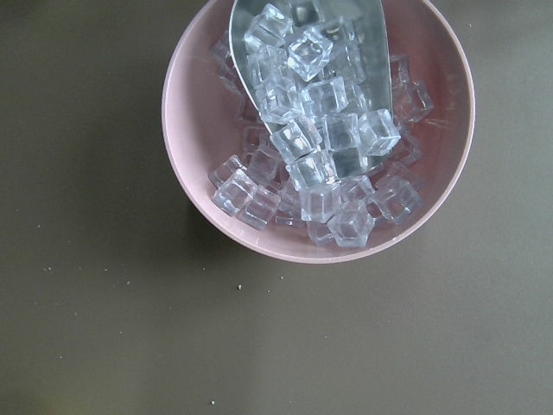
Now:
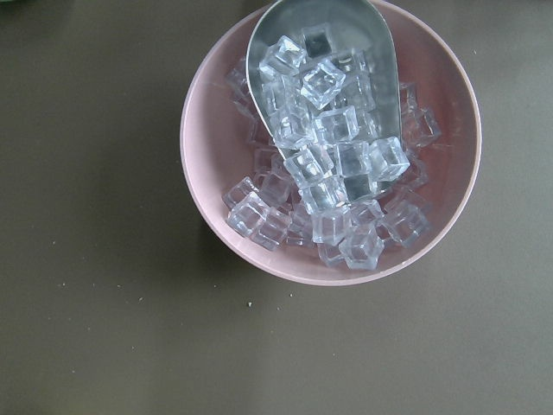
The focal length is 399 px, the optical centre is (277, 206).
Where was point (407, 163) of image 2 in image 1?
[398, 136]
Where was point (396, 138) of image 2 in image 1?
[386, 111]
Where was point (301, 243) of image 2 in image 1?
[290, 223]
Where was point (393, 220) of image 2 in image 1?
[384, 195]
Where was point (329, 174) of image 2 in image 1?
[317, 148]
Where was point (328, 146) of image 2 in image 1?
[316, 120]
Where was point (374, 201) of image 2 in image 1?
[364, 177]
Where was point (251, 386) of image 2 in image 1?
[242, 370]
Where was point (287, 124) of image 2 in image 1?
[273, 97]
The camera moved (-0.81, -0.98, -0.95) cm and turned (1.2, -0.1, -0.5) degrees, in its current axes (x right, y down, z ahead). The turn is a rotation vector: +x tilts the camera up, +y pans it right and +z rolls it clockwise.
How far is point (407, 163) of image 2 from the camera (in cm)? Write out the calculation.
Same point in image 1: (398, 136)
Lens distortion: small
Corrected for the turn = (398, 136) rotated by (-1.2, 0.1, 0.5) degrees = (399, 146)
Shift in y = 146 - 163 = -17 px
Pixels from centre = 146 - 206 = -60 px
Depth = (focal length * move down - pixels from centre * move ahead) / shift = (399 * (-0.98) - (-60) * (-0.95)) / (-17) = (-391.02 - 57) / (-17) = -448.02 / (-17) = 26.4 cm
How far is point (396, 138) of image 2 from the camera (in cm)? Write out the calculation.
Same point in image 1: (386, 111)
Lens distortion: small
Corrected for the turn = (386, 111) rotated by (-1.2, 0.1, 0.5) degrees = (387, 121)
Shift in y = 121 - 138 = -17 px
Pixels from centre = 121 - 206 = -85 px
Depth = (focal length * move down - pixels from centre * move ahead) / shift = (399 * (-0.98) - (-85) * (-0.95)) / (-17) = (-391.02 - 80.75) / (-17) = -471.77 / (-17) = 27.8 cm
